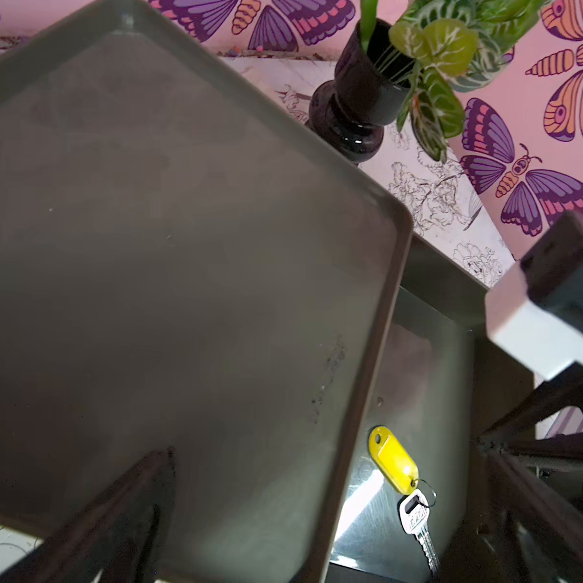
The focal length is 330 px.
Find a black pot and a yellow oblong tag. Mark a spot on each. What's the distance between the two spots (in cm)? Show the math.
Black pot: pixel (355, 104), depth ≈ 36.1 cm
Yellow oblong tag: pixel (397, 466), depth ≈ 22.4 cm
Difference in the image plane ≈ 30.5 cm
Depth difference = 36.1 − 22.4 = 13.7 cm
Total distance = √(difference in the image plane² + depth difference²) = √(30.5² + 13.7²) = 33.4 cm
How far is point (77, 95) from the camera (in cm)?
14.5
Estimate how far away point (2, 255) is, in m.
0.115
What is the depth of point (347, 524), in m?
0.197
